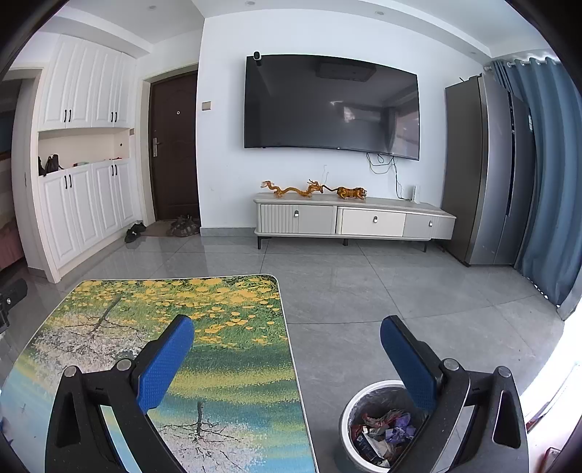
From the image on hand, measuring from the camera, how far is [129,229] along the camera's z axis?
2257 millimetres

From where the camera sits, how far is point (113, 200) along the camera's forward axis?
1929 mm

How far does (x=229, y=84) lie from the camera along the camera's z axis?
153.2cm

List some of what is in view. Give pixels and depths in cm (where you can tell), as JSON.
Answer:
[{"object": "fridge", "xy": [487, 171]}, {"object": "wall TV", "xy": [331, 106], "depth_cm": 154.9}, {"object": "TV stand", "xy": [357, 220], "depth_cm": 170.3}, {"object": "white round trash bin", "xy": [349, 411], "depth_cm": 38.0}]

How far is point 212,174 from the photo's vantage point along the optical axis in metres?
1.869

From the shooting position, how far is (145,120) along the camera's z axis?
2.078 m

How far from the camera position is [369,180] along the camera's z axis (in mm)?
1844

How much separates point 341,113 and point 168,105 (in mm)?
2146

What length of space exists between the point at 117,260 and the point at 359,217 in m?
2.154

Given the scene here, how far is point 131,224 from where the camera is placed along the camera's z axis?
2.332 m

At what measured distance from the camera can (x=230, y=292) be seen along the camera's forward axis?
0.461 m

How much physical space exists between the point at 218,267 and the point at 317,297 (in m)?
0.740

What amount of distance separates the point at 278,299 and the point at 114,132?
9.909 ft

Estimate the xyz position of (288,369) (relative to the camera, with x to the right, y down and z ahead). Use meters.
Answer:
(0.002, 0.161, 0.283)

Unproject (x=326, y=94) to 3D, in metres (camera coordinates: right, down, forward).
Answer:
(0.326, -1.330, 1.506)

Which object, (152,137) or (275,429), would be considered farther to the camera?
(152,137)

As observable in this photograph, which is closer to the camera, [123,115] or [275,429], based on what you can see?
[275,429]

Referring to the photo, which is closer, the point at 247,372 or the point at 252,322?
the point at 247,372
